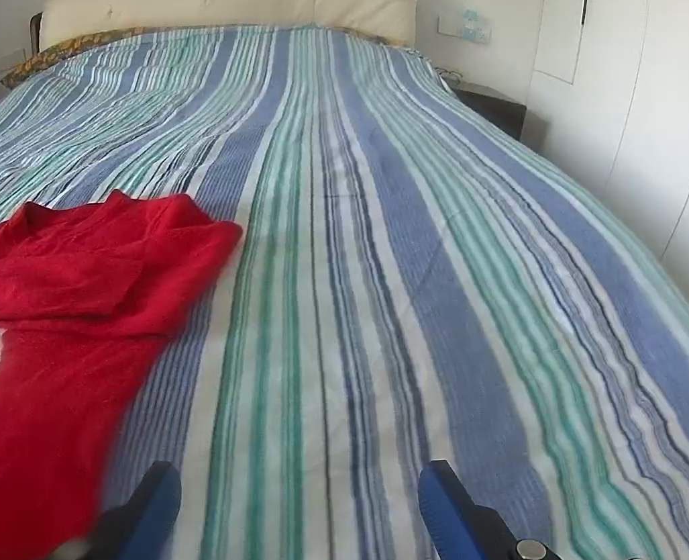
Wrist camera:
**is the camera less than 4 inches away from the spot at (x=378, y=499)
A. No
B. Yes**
A

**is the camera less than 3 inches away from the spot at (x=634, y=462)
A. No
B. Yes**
A

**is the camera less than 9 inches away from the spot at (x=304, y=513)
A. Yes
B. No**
A

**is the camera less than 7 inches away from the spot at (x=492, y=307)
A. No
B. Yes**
A

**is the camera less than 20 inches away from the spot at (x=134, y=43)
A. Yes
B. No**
B

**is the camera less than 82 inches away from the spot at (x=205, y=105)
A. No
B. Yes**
B

